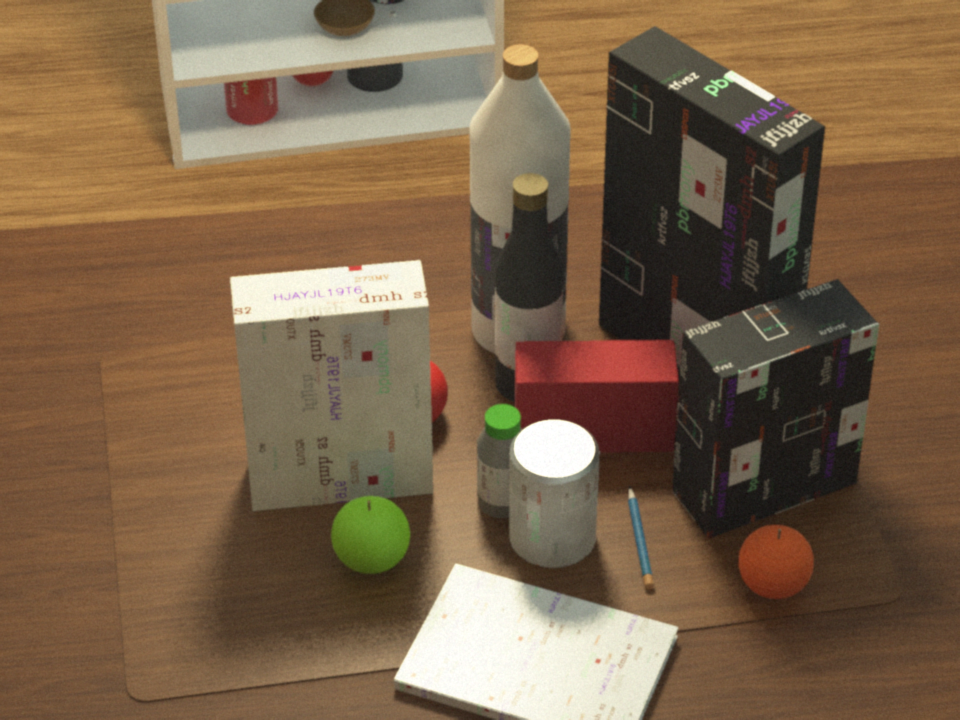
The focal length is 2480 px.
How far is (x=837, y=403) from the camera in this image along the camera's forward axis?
2079 mm

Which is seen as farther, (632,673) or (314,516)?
(314,516)

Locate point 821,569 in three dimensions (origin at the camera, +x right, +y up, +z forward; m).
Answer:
(0.289, -0.177, 2.092)

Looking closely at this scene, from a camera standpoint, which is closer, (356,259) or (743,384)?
(743,384)

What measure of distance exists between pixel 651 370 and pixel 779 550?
210mm

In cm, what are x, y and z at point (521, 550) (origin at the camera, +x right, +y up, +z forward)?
(3.5, -16.1, 209.1)

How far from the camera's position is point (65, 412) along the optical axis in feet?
7.345

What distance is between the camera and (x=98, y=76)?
3985mm

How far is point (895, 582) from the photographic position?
2.081 meters

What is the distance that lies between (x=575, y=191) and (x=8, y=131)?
1652 millimetres

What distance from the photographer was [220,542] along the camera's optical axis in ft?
6.950

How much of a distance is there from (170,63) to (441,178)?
0.447 m

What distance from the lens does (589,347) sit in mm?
2169

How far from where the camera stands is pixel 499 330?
2.201 metres

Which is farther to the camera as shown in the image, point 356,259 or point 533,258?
point 356,259

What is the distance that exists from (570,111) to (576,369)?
1.809m

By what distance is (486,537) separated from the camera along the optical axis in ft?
6.959
